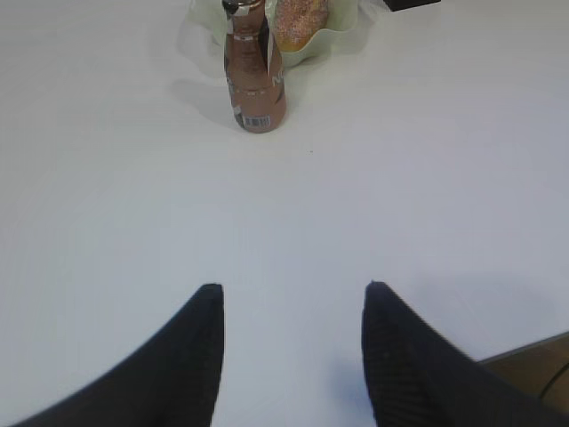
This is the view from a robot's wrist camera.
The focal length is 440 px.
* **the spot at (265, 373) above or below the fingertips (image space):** below
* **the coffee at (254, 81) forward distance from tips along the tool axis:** 32.4 centimeters
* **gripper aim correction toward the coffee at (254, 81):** left: 3.3 centimeters / up: 2.8 centimeters
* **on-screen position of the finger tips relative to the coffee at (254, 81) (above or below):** below
